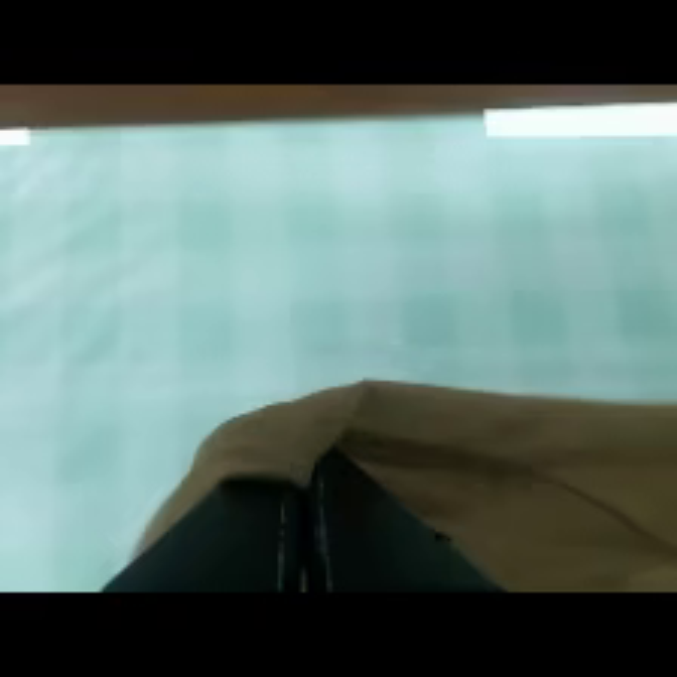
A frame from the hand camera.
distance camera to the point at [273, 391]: 19 inches
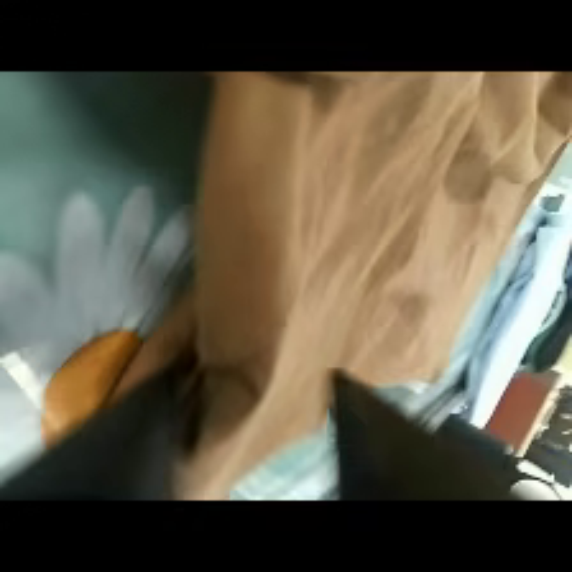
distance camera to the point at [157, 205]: 7 inches
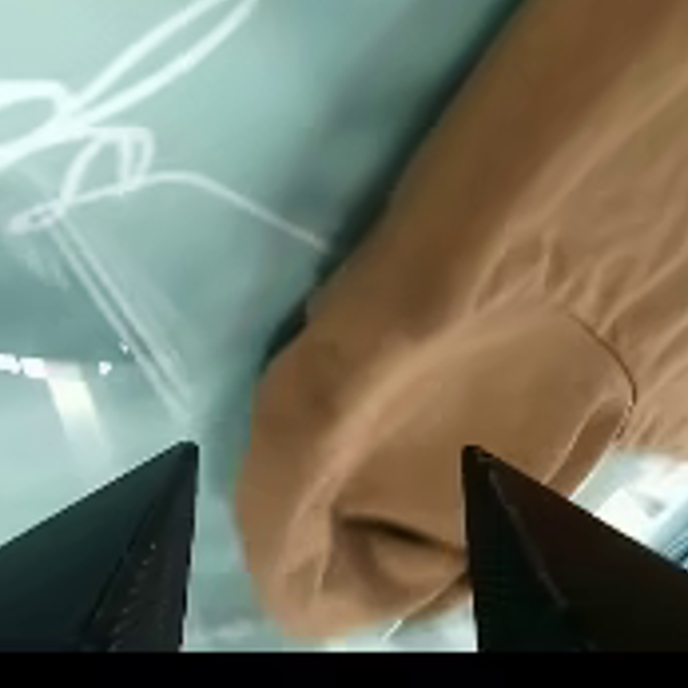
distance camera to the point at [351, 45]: 6 inches
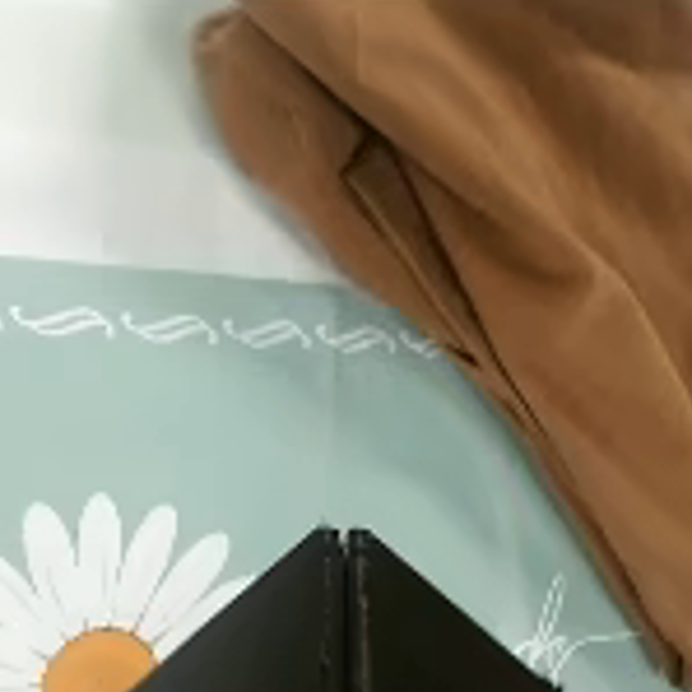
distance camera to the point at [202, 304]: 15 inches
